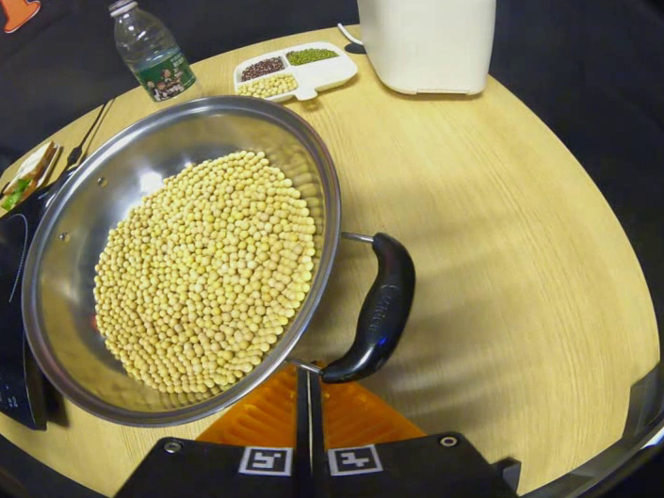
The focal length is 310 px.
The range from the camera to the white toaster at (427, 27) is 19.3 cm.
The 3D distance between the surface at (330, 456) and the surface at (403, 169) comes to 22.7 cm.
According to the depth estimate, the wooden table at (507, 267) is 18.6 cm from the camera.
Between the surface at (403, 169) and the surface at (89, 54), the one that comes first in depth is the surface at (403, 169).
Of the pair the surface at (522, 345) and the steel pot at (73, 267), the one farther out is the steel pot at (73, 267).
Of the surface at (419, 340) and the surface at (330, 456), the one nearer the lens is the surface at (330, 456).
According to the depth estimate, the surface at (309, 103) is 29.7 cm from the camera.
